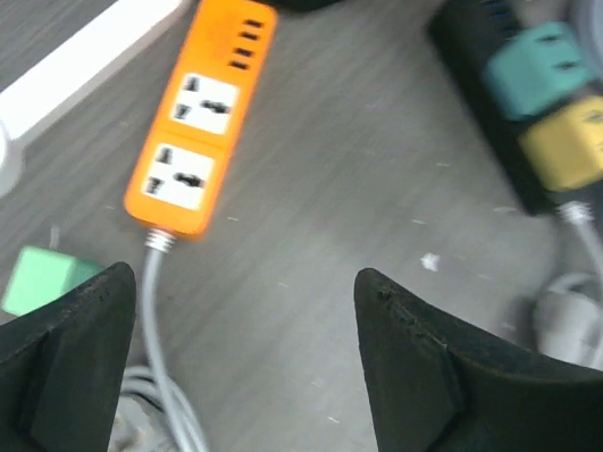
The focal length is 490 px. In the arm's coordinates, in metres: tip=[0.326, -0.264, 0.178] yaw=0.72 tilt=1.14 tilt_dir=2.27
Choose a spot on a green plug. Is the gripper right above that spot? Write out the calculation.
Green plug: pixel (42, 278)
Where the gripper would land: (235, 312)
Error right in the picture ≈ -0.109 m
Error up in the picture ≈ 0.017 m
Picture right, in the arm's axes = (cos(yaw), sin(yaw)) = (cos(0.72), sin(0.72)) = (0.752, 0.659)
Picture up, in the arm's axes = (-sin(yaw), cos(yaw)) = (-0.659, 0.752)
Move = error right × picture right + error up × picture up = -0.109 × (0.752, 0.659) + 0.017 × (-0.659, 0.752) = (-0.093, -0.059) m
Target = tip + move = (0.326, -0.264) + (-0.093, -0.059) = (0.233, -0.323) m
Length of the move = √((-0.093)² + (-0.059)²) = 0.110 m
Lined up (within 0.02 m)? 0.110 ≥ 0.02, so no
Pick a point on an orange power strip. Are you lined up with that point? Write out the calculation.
Orange power strip: pixel (202, 110)
Where the gripper would land: (235, 312)
Error right in the picture ≈ -0.021 m
Error up in the picture ≈ 0.118 m
Picture right, in the arm's axes = (cos(yaw), sin(yaw)) = (cos(0.72), sin(0.72)) = (0.752, 0.659)
Picture up, in the arm's axes = (-sin(yaw), cos(yaw)) = (-0.659, 0.752)
Move = error right × picture right + error up × picture up = -0.021 × (0.752, 0.659) + 0.118 × (-0.659, 0.752) = (-0.094, 0.075) m
Target = tip + move = (0.326, -0.264) + (-0.094, 0.075) = (0.232, -0.189) m
Length of the move = √((-0.094)² + 0.075²) = 0.120 m
Lined up (within 0.02 m)? 0.120 ≥ 0.02, so no
